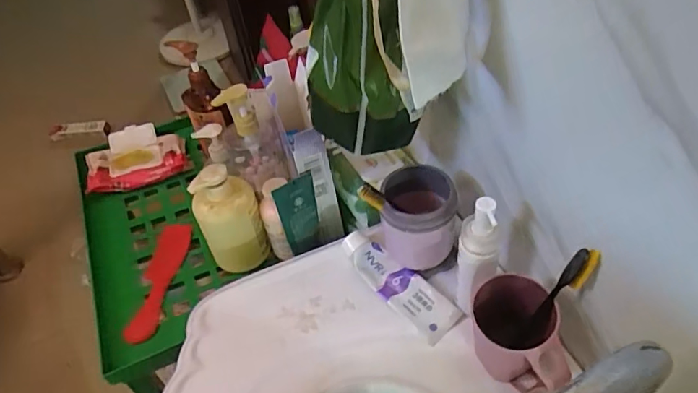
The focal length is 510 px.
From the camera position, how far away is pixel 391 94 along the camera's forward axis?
51.3 cm

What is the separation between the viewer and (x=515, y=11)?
0.452 meters

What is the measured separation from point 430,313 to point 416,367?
6.4 cm

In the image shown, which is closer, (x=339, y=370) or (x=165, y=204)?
(x=339, y=370)

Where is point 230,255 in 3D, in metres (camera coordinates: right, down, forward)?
(-0.174, 0.086, 0.747)

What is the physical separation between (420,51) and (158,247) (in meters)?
0.611

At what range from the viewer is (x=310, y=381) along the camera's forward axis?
1.859 ft

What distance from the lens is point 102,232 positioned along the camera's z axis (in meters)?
0.865

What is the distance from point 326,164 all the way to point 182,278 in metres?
0.314

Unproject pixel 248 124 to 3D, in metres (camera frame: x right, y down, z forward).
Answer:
(-0.139, -0.099, 0.705)

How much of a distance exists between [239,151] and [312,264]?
198 millimetres

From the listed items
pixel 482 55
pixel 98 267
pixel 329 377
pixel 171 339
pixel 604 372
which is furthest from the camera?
pixel 98 267

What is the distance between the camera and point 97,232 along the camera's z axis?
2.838ft

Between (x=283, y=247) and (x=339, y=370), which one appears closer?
(x=339, y=370)

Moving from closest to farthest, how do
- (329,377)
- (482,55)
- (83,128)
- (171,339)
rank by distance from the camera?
(482,55) → (329,377) → (171,339) → (83,128)

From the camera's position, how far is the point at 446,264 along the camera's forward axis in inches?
24.84

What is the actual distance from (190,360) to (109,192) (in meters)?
0.453

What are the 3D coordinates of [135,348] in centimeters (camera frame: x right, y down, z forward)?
(-29.1, 20.7, 69.6)

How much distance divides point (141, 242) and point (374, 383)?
0.492 metres

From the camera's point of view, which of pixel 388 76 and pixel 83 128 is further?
pixel 83 128

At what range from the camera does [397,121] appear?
0.534m

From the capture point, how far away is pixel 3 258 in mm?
1539

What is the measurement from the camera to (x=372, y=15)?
449 mm
